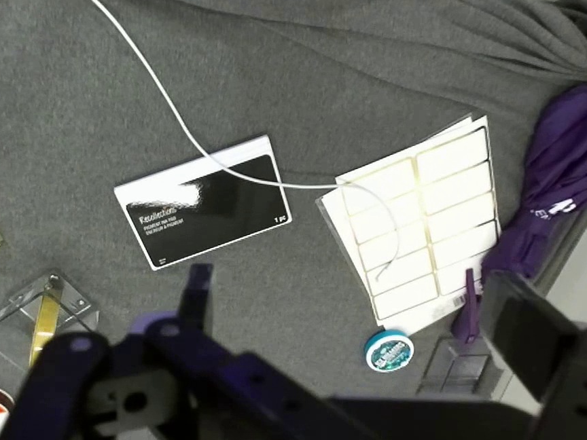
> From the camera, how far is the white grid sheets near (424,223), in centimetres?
Looks like 72.2 cm.
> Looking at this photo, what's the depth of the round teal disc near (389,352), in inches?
It's about 31.8 in away.
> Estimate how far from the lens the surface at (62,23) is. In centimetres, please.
49.6 cm, roughly.
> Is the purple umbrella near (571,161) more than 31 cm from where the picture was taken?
yes
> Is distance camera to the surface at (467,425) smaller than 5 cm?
no
